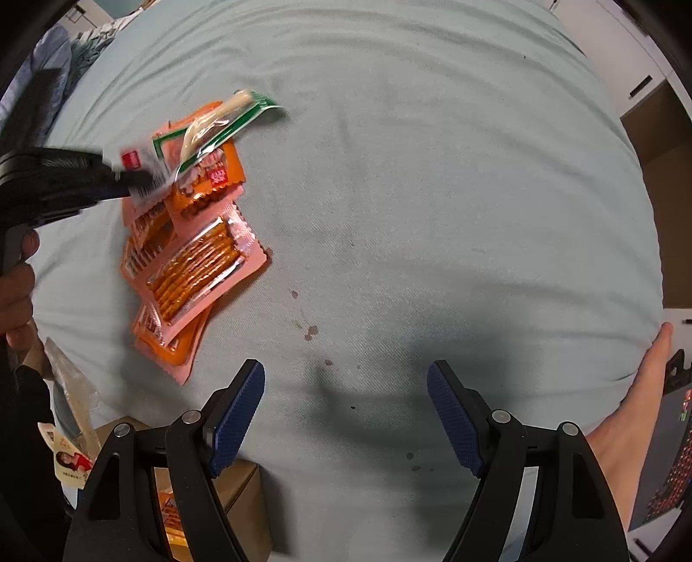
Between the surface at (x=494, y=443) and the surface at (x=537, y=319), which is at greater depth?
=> The surface at (x=537, y=319).
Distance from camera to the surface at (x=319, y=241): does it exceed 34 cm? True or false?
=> False.
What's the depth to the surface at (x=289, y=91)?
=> 16.5 cm.
